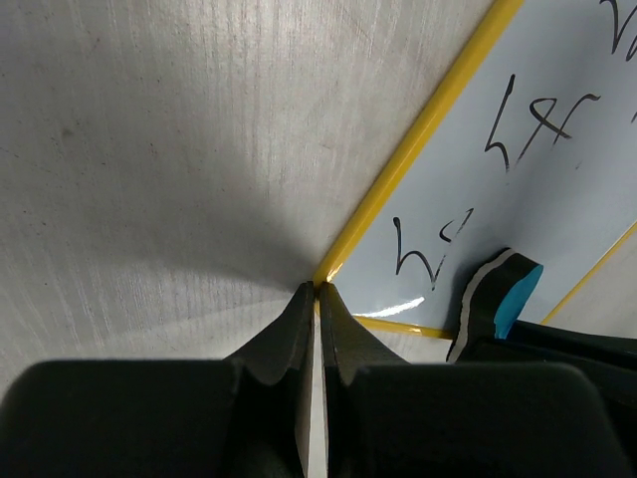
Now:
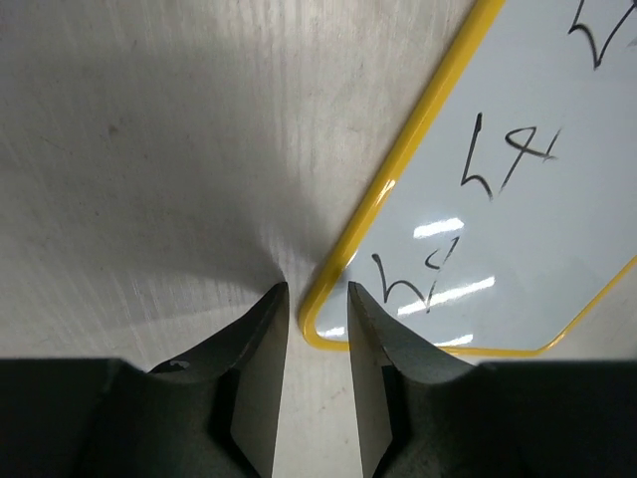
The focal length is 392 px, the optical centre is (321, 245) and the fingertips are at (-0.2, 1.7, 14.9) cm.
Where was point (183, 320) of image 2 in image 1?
[137, 339]
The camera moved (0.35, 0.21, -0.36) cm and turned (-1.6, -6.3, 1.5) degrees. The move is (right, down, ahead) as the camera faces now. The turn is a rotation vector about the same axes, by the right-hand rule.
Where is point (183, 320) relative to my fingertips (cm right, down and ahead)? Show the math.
Same point in image 1: (137, 339)
Lens distortion: small
With the camera's turn undone = (137, 339) rotated by (1.6, 6.3, -1.5) degrees = (190, 328)
Shift in y = 328 - 320 = 8 px, too small to triangulate
Estimated depth ≈ 13.9 cm
Right of the camera = (x - centre x) * depth / focal length = (183 - 321) * 13.9 / 392 = -4.9 cm
Down from the camera = (y - centre y) * depth / focal length = (320 - 245) * 13.9 / 392 = 2.7 cm
From the fingertips = (right, down, depth) - fingertips = (-4.9, 2.7, 13.9) - (-0.2, 1.7, 14.9) = (-4.7, 1.0, -1.0) cm
Would the fingertips close on that exact spot? maybe
